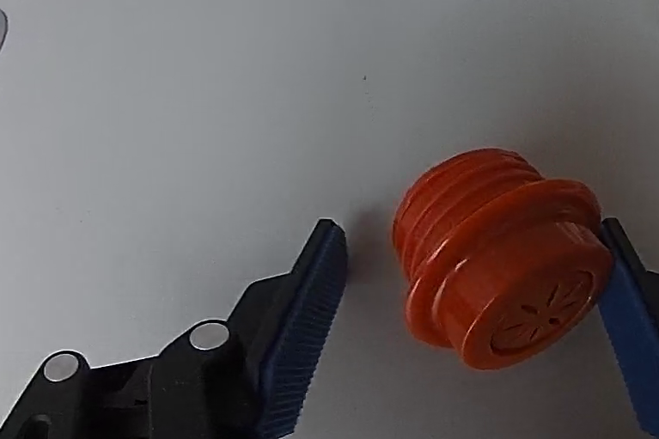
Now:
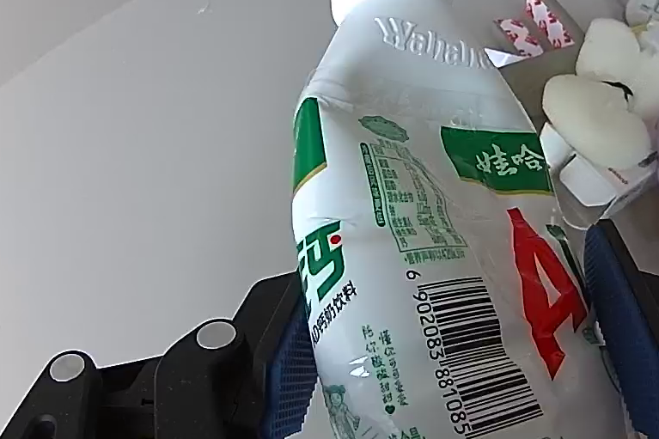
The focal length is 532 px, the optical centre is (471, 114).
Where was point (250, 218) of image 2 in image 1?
out of view
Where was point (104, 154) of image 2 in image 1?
out of view
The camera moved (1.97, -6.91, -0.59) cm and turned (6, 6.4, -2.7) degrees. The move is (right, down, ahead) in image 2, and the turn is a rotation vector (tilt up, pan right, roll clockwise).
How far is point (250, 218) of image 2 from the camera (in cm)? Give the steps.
In image 1: out of view, so can't triangulate
Depth by eye ≈ 18.7 cm
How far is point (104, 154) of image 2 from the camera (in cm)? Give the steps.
In image 1: out of view, so can't triangulate
Depth by eye ≈ 19.0 cm
